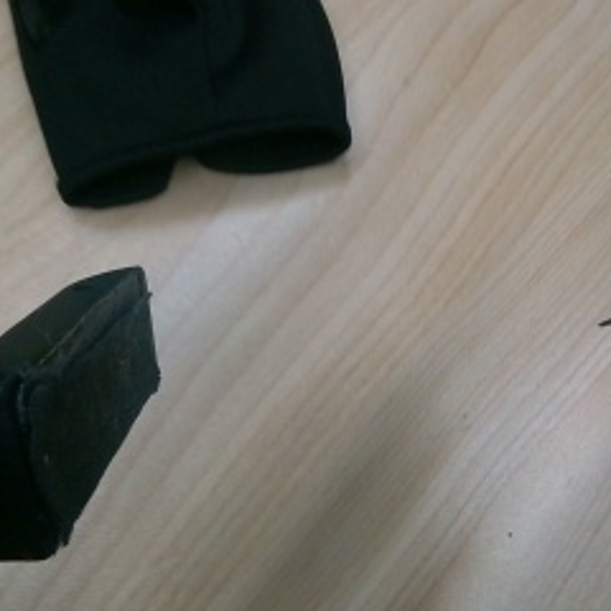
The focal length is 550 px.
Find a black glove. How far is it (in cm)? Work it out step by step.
Position in the image: (166, 80)
Edges: (35, 108), (336, 51)
Size in pixels = sqrt((336 - 35)^2 + (108 - 51)^2) = 306 px
Physical size: about 8.9 cm
Depth = focal length * physical size / size in pixels = 550 * 8.9 / 306 = 16.0 cm
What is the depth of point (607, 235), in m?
0.172
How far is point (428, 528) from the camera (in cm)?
13.5
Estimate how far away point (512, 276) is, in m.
0.163
